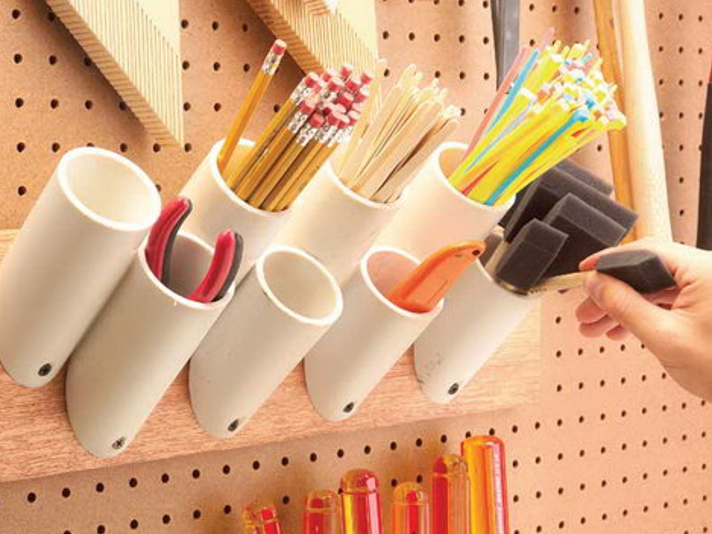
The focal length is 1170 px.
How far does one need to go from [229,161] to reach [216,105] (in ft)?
0.51

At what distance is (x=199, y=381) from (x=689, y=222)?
0.65 m

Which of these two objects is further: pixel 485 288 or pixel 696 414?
pixel 696 414

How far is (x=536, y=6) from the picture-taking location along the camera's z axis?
110 centimetres

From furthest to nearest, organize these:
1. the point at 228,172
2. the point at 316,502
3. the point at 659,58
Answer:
the point at 659,58
the point at 316,502
the point at 228,172

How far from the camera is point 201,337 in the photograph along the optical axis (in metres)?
0.73

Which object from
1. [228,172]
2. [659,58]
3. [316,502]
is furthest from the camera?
[659,58]

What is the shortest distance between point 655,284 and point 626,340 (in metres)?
0.45

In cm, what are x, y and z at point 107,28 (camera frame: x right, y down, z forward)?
(-16, -16, 77)

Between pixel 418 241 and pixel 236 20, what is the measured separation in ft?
0.75

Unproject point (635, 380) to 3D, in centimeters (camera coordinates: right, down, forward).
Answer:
(29, 12, 122)

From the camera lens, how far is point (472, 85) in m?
1.06

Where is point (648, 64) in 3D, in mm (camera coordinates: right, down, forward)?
(266, -184, 1065)

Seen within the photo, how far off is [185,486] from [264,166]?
0.99 ft

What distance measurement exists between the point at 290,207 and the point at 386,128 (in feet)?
0.27

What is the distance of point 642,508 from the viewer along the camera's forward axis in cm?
124

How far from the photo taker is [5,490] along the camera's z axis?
2.70 feet

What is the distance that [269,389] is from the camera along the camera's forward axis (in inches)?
30.8

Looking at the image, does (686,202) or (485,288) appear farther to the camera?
(686,202)

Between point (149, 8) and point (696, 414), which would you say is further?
point (696, 414)

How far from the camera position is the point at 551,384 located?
3.76 feet

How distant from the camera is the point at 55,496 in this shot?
85 cm

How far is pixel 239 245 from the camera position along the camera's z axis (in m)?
0.68
